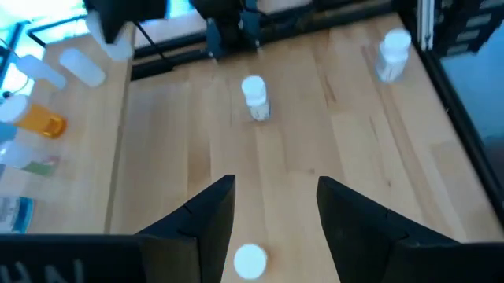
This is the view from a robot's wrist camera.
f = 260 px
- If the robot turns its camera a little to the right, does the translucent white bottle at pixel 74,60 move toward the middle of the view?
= no
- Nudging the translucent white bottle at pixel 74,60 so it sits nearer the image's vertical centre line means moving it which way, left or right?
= right
